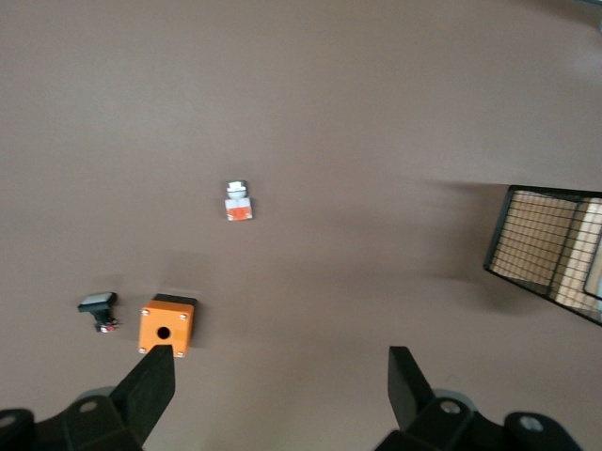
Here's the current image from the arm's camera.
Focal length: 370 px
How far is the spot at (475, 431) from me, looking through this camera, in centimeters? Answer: About 9.9 centimeters.
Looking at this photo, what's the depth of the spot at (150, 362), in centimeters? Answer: Its depth is about 13.3 centimeters.
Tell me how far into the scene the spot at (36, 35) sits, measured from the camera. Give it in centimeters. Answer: It's about 53.6 centimeters away.
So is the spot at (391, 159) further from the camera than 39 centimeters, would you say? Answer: Yes.
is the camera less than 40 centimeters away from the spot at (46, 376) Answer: No.
